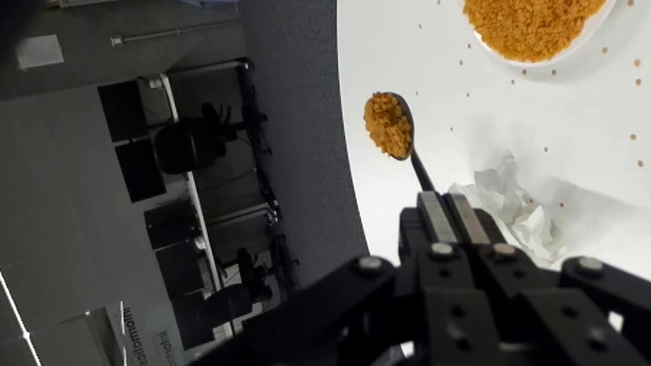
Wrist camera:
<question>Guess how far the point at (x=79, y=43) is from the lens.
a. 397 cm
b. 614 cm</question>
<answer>a. 397 cm</answer>
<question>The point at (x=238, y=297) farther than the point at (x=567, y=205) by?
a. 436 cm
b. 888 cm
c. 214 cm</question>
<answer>a. 436 cm</answer>
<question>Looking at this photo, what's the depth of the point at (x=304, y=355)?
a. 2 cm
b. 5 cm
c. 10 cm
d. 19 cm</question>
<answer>c. 10 cm</answer>
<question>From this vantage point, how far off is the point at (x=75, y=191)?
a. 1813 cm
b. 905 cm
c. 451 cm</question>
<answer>c. 451 cm</answer>
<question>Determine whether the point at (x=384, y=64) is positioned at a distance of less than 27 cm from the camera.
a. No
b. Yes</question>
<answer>a. No</answer>
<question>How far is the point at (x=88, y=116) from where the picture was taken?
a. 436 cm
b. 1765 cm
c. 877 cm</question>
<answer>a. 436 cm</answer>
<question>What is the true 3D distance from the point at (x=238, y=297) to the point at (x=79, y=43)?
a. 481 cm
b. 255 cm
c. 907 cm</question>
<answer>b. 255 cm</answer>
